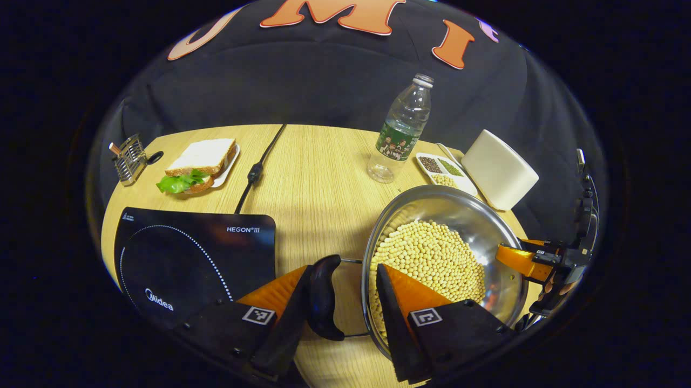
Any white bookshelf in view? no
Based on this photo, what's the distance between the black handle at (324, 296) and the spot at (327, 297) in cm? approx. 0.2 cm
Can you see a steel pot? yes
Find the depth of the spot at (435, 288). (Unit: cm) approx. 15.5 cm
